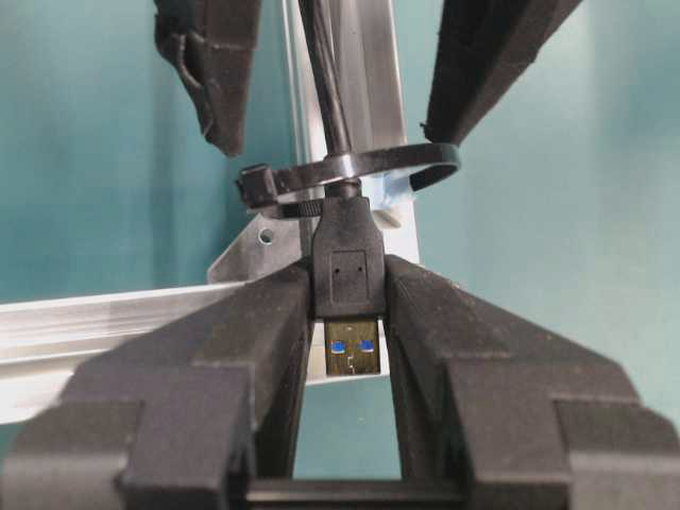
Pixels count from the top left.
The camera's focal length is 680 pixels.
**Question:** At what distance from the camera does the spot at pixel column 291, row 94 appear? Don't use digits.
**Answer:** twenty-one centimetres

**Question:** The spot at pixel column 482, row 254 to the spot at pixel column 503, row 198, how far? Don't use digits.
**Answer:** two centimetres

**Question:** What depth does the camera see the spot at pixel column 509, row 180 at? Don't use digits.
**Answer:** twenty-three centimetres

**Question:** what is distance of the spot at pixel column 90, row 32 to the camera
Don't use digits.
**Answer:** twenty-one centimetres

